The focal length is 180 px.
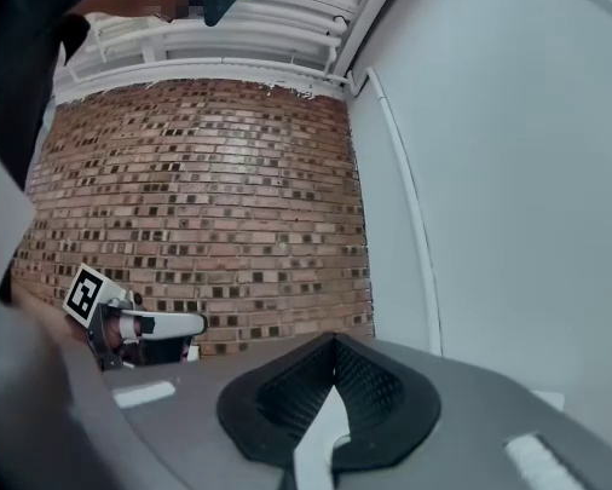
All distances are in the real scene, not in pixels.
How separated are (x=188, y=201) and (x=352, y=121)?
1.160 meters

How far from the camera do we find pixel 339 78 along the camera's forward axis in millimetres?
1069

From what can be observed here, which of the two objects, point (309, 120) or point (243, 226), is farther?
point (309, 120)

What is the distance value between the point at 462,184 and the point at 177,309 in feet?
3.777

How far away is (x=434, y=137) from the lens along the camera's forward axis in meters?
0.502

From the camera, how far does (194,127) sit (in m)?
0.896

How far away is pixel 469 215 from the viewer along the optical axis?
0.398 metres

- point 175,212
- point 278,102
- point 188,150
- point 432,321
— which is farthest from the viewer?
point 278,102

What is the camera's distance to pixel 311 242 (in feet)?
2.961

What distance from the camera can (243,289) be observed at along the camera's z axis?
2.569ft

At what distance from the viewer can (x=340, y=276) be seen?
0.895 m

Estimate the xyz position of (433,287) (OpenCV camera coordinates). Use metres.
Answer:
(0.425, 0.146, 0.518)

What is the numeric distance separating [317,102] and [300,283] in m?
1.276

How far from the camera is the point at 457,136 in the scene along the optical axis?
40.9cm

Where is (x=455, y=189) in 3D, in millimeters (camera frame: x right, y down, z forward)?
(459, -177, 443)

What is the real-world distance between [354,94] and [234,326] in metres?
1.599

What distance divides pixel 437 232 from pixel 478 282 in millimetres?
215

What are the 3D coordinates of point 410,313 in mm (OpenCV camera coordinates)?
(405, 277, 624)

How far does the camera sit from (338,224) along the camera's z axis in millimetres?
959

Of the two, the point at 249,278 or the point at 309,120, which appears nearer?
the point at 249,278

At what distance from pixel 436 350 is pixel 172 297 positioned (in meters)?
1.036

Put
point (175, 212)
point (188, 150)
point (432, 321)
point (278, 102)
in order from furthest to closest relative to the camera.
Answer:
1. point (278, 102)
2. point (188, 150)
3. point (175, 212)
4. point (432, 321)

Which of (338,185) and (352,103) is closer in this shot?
(338,185)
